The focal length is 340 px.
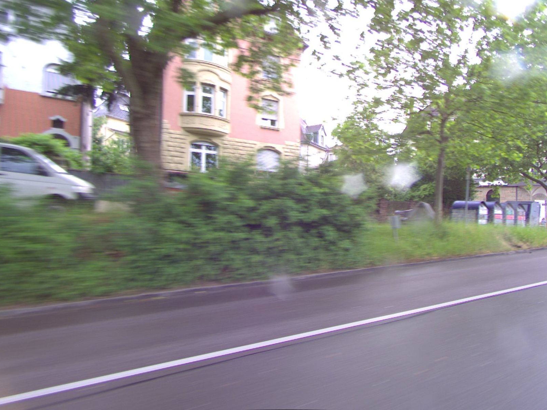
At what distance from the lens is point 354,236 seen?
9060 mm

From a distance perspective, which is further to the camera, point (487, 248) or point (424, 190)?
point (424, 190)

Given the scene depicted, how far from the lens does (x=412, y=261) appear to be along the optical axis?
32.4 feet

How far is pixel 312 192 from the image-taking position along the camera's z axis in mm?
7993

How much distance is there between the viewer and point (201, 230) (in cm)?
681

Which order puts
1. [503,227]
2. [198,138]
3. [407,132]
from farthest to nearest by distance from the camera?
[198,138]
[503,227]
[407,132]

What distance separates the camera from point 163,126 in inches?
800

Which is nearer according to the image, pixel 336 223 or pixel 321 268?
pixel 321 268

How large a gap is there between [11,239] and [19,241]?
0.33 ft

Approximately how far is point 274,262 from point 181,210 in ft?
7.65

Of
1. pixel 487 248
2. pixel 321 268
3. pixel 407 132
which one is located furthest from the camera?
pixel 487 248

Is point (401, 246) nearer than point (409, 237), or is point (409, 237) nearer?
point (401, 246)

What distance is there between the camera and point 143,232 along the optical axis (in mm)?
6371

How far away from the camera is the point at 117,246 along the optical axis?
593 cm

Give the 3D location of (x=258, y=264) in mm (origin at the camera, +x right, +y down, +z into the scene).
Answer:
(-329, 1268, 7464)

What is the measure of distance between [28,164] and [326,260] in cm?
790

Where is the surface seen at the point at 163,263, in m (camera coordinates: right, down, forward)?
(-2.10, 1.07, 6.55)

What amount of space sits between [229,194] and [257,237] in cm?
114

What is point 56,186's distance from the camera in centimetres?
893

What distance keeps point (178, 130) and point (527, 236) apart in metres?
19.1

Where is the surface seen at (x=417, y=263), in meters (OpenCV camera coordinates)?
(4.32, 1.67, 9.85)

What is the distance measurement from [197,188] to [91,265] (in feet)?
8.22

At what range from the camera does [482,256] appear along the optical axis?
11072 millimetres
